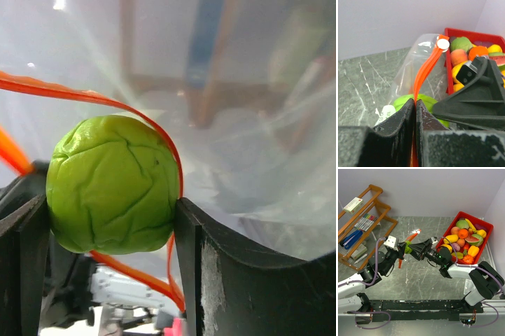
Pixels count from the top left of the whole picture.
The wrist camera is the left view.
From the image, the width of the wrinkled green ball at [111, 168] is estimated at six centimetres.
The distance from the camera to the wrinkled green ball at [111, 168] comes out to twelve centimetres.
